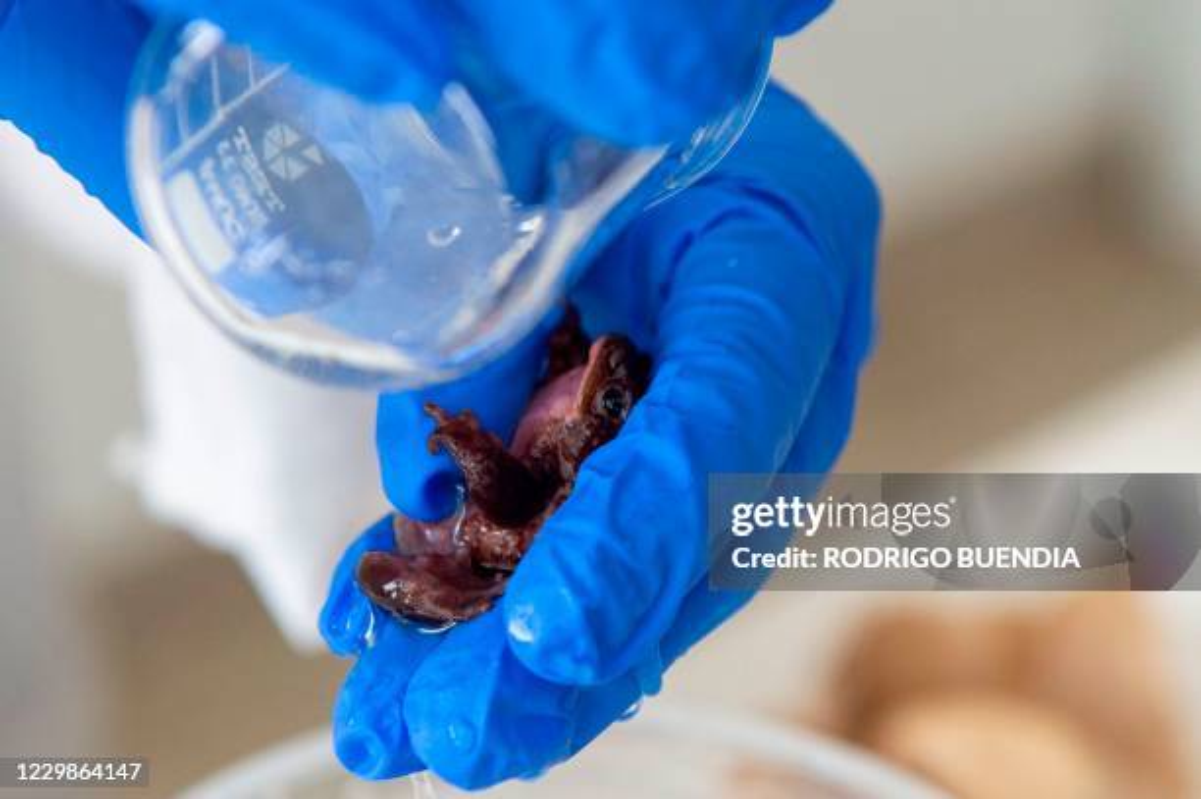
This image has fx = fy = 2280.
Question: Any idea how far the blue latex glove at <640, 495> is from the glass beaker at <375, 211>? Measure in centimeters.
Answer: 5.1 centimeters

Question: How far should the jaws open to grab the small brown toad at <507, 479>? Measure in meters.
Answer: About 0.022 meters, judging by the image.

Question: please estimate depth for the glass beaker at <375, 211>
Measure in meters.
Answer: It's 0.278 meters away.

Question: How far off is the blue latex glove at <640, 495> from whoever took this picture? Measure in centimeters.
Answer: Somewhere near 29.6 centimeters.

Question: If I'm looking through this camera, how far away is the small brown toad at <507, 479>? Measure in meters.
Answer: 0.316 meters, roughly.

